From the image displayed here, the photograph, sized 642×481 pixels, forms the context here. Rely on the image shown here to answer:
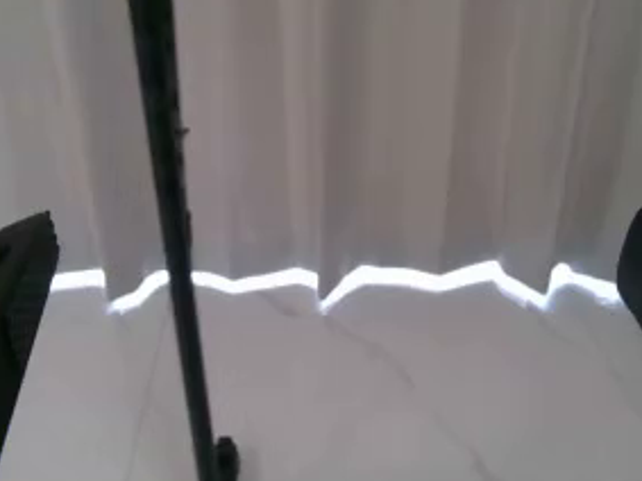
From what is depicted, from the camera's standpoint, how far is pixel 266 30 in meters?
1.25

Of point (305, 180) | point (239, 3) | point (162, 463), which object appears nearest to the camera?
point (162, 463)

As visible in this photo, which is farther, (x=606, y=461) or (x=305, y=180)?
(x=305, y=180)

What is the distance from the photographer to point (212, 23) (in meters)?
1.24

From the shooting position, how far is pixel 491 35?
1.27 metres

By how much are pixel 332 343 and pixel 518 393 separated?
1.081 ft

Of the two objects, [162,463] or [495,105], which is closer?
[162,463]

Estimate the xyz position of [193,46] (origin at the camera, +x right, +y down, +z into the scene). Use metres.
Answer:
(-0.215, -0.332, 1.250)

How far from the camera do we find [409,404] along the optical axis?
1.20 metres

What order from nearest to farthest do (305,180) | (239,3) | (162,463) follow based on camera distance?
(162,463), (239,3), (305,180)

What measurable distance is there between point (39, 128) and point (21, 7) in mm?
220

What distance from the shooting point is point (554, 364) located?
1289 mm

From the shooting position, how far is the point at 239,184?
1.41m

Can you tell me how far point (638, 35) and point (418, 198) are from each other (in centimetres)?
46.7

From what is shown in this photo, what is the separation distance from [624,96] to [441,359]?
1.853ft

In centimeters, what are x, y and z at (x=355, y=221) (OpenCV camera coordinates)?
(6.9, -3.7, 145.3)

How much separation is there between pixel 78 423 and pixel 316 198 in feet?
1.91

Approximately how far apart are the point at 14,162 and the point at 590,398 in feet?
3.66

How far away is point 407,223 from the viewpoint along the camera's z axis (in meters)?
1.47

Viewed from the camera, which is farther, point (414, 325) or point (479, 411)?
point (414, 325)

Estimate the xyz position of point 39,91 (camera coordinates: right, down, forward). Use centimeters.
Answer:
(-49.7, -26.4, 128.0)

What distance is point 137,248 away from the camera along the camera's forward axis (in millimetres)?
1450

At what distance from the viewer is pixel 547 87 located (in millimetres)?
1300
